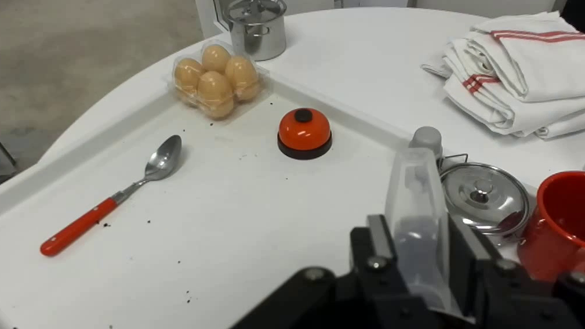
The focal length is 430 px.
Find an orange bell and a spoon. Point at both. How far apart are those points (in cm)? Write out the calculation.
Orange bell: at (304, 133), depth ≈ 51.0 cm
Spoon: at (111, 195), depth ≈ 49.7 cm
Gap in the image plane ≈ 23.7 cm
Depth gap = 51.0 - 49.7 = 1.3 cm
Distance = sqrt(gap in the image plane^2 + depth gap^2) = sqrt(23.7^2 + 1.3^2) = 23.7 cm
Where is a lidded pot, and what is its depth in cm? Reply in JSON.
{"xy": [484, 199], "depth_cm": 42.8}
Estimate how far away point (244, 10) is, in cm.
66.0
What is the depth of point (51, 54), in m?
2.223
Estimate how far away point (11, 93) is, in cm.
200.0
